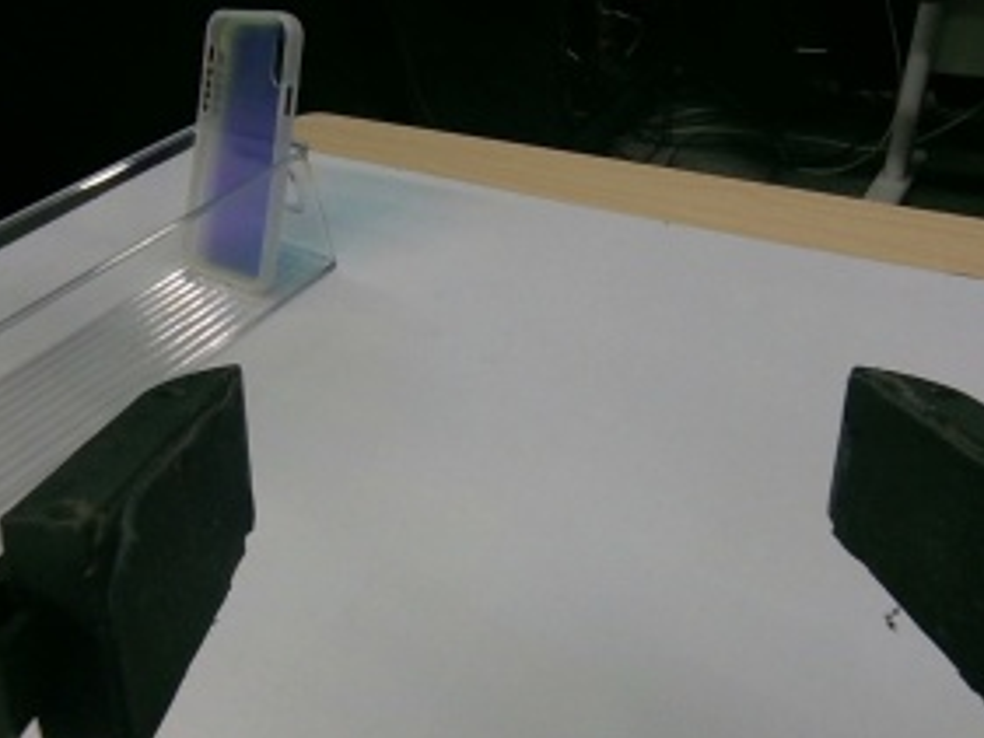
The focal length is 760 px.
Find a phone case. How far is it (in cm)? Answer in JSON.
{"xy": [250, 40], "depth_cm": 40.2}
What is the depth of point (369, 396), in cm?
34.6
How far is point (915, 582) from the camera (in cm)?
8.0
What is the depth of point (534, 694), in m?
0.23
